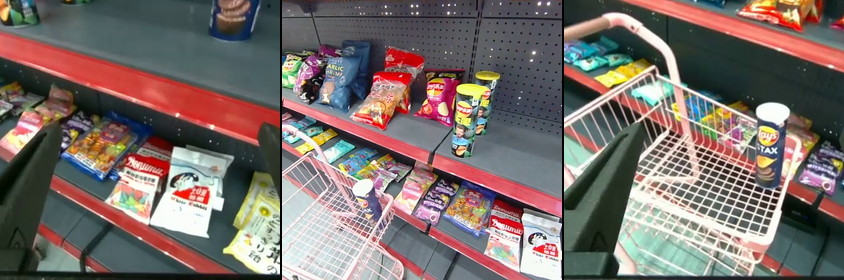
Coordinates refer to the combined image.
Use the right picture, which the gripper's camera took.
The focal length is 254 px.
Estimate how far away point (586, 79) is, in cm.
113.8
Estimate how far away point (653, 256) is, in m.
1.060
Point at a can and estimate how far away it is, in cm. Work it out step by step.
Pixel: (770, 148)
Opposite edges: (756, 144), (784, 147)
Span in pixels = √((784 - 756)² + (147 - 144)²) = 28 px
True span ≈ 6.2 cm
Depth = focal length × true span / span in pixels = 254 × 6.2 / 28 = 56.2 cm
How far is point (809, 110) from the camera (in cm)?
96.0
